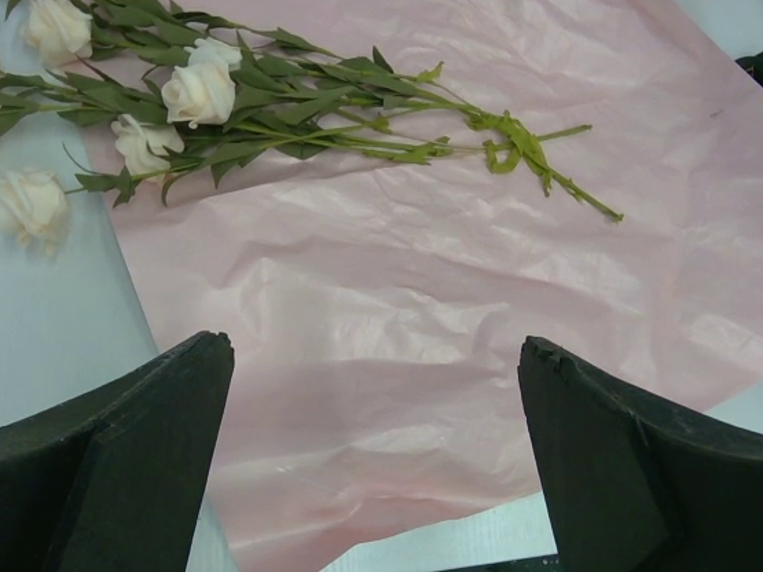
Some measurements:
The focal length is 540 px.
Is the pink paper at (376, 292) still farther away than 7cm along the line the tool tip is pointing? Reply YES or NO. YES
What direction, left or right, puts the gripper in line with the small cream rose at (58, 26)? left
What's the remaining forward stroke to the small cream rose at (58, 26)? 25.8cm
